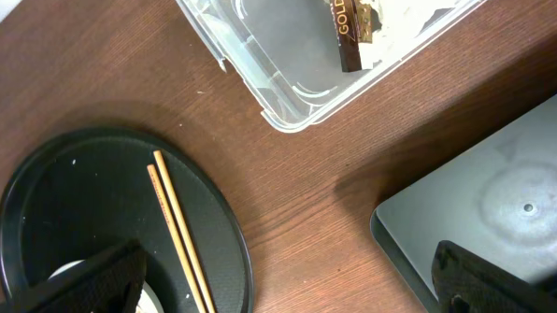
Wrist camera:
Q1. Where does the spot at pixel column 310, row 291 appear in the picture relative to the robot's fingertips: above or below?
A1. In the picture, the spot at pixel column 310, row 291 is below the robot's fingertips.

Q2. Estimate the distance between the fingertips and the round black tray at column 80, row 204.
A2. The gap between the jaw tips and the round black tray is about 402 mm.

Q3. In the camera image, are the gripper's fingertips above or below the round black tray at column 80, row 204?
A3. In the camera image, the gripper's fingertips are below the round black tray at column 80, row 204.

